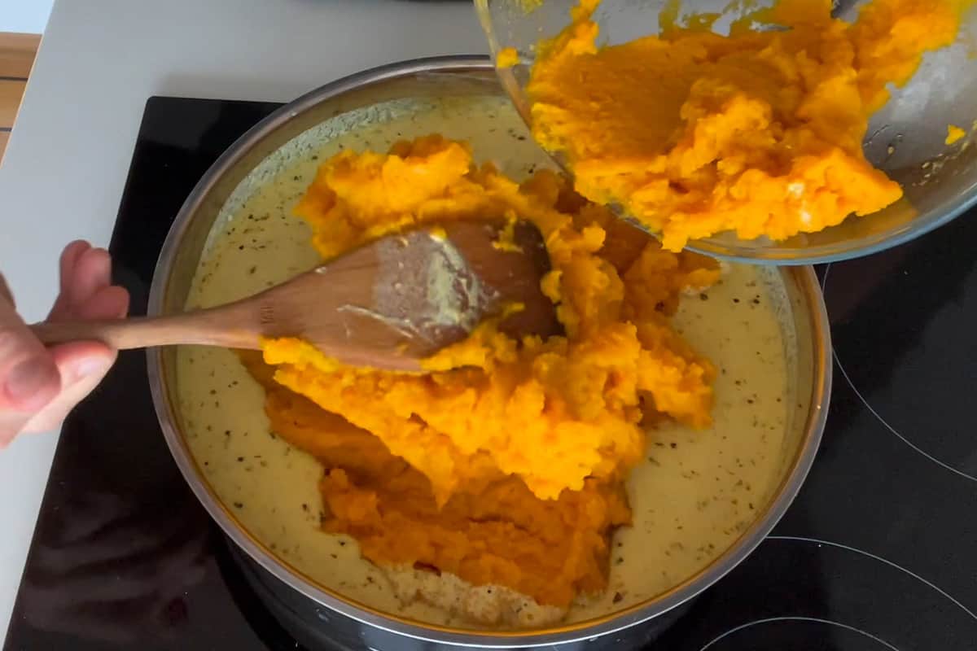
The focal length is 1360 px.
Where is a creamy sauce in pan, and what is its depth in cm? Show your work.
Location: (660, 489)
Endpoints: (191, 303), (777, 460)
Size in pixels = sqrt((777 - 191)**2 + (460 - 303)**2) = 607 px
Physical size ~ 25.8 cm
Depth = focal length * physical size / size in pixels = 1360 * 25.8 / 607 = 57.8 cm
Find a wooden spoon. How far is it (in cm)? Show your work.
Location: (366, 299)
Endpoints: (46, 342), (542, 275)
Size in pixels = sqrt((542 - 46)**2 + (342 - 275)**2) = 501 px
Physical size ~ 20.0 cm
Depth = focal length * physical size / size in pixels = 1360 * 20.0 / 501 = 54.3 cm
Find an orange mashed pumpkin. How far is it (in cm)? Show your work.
Location: (494, 393)
Endpoints: (487, 167), (502, 585)
Size in pixels = sqrt((502 - 487)**2 + (585 - 167)**2) = 418 px
Physical size ~ 17.0 cm
Depth = focal length * physical size / size in pixels = 1360 * 17.0 / 418 = 55.3 cm
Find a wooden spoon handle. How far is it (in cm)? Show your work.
Location: (152, 331)
Endpoints: (31, 331), (256, 333)
Size in pixels = sqrt((256 - 31)**2 + (333 - 331)**2) = 225 px
Physical size ~ 8.3 cm
Depth = focal length * physical size / size in pixels = 1360 * 8.3 / 225 = 50.2 cm
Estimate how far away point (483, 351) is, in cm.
54.3
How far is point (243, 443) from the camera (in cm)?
56.3
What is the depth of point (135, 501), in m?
0.579
